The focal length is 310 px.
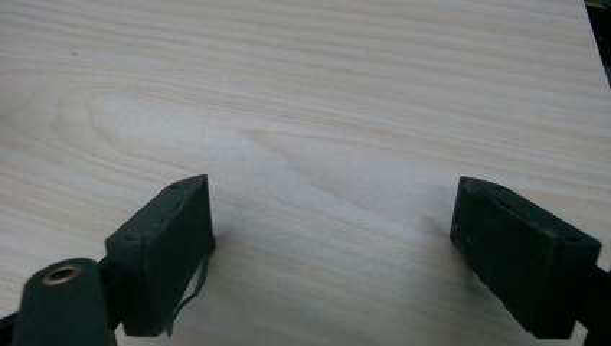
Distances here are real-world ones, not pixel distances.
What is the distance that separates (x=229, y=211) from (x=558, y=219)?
0.091m

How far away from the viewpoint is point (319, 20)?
6.34 inches

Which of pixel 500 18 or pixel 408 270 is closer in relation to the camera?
pixel 408 270

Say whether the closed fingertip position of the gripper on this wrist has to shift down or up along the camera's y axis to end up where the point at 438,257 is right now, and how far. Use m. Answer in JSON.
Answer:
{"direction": "down", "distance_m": 0.019}

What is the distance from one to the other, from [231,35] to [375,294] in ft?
0.441

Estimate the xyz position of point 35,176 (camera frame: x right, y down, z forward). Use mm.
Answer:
(-100, 1, 116)

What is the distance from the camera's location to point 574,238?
6.0cm

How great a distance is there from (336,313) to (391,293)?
0.018m

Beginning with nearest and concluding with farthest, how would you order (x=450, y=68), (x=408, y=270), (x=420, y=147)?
(x=408, y=270), (x=420, y=147), (x=450, y=68)

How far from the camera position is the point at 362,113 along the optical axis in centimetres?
13.1

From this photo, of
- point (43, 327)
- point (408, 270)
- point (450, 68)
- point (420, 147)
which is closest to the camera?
point (43, 327)

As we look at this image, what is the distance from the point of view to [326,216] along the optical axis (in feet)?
0.355

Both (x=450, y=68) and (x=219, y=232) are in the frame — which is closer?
(x=219, y=232)

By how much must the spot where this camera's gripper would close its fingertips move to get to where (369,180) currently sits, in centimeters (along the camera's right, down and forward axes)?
(1.5, -0.6, 0.2)

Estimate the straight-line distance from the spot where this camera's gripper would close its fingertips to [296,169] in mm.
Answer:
16

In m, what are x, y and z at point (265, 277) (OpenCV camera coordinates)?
(-0.012, 0.032, 0.098)

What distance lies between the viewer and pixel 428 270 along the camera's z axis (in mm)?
99

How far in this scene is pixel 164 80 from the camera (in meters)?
0.140

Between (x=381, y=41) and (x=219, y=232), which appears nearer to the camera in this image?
(x=219, y=232)

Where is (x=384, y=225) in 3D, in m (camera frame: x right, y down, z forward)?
(0.027, 0.018, 0.107)

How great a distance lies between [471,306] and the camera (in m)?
0.094

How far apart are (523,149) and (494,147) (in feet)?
0.036

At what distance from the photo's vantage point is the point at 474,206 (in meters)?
0.082

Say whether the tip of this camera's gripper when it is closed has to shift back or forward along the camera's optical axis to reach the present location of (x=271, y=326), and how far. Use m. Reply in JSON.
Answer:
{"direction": "back", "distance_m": 0.021}

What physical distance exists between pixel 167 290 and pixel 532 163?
13.0 centimetres

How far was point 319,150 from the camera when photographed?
4.78 inches

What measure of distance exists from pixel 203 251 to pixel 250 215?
0.023m
